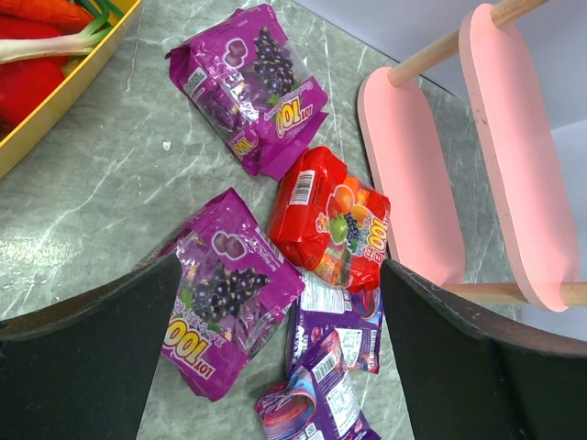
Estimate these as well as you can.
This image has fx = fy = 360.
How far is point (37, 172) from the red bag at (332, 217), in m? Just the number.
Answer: 0.299
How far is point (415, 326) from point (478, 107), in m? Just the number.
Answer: 0.382
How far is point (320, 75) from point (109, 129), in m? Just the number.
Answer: 0.313
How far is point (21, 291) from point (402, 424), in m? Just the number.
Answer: 0.507
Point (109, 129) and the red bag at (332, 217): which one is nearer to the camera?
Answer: point (109, 129)
